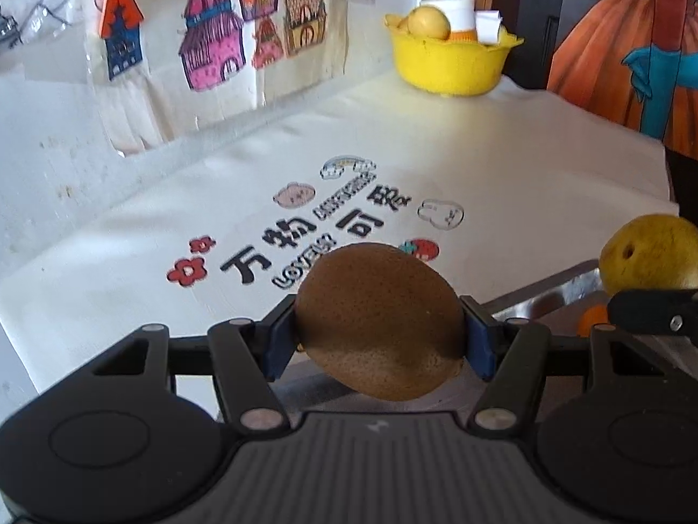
Input: Please identify which of the yellow bowl and the brownish fruit at x=379, y=320 is nearest the camera.
Output: The brownish fruit is closer.
Input: open gripper how much for the brownish fruit at x=379, y=320?
Output: Around 5.8 cm across.
